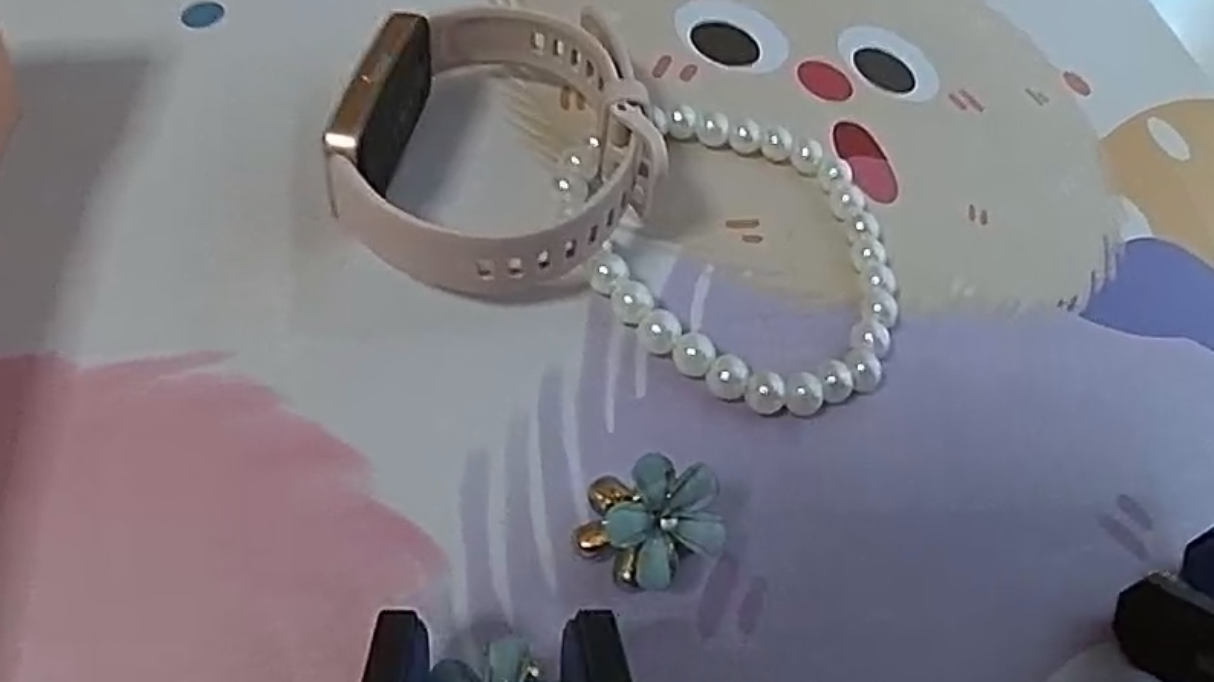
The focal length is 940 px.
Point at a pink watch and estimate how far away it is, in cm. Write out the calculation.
Position in the image: (376, 116)
Opposite edges: (324, 153), (665, 153)
Apparent size = 665 − 324 = 341 px
Real size ≈ 6.0 cm
Depth = focal length × real size / apparent size = 940 × 6.0 / 341 = 16.5 cm
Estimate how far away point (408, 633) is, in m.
0.114
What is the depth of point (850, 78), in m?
0.215
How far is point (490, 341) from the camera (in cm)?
16.7
